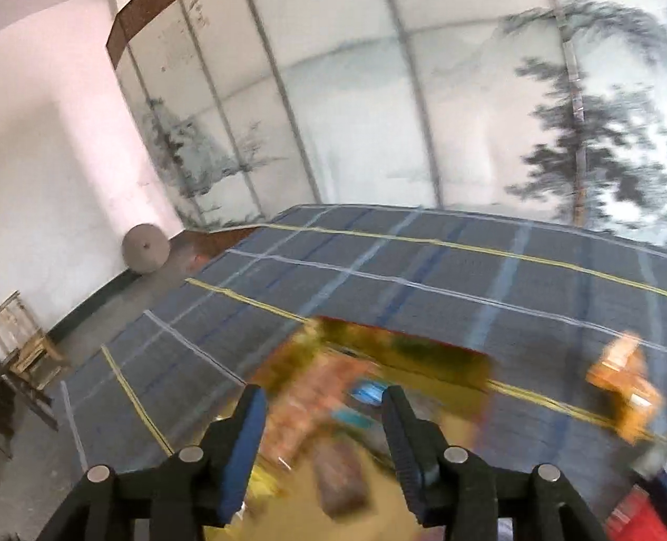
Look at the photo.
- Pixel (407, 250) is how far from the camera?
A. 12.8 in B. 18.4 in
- B.
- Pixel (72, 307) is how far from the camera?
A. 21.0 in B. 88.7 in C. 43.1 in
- B.
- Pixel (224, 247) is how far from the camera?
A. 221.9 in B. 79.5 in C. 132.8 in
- B.
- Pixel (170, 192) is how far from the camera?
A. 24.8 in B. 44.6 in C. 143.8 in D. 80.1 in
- D.
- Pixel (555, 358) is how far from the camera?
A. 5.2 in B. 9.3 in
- B.
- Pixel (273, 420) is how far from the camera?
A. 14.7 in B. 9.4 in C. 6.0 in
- B.
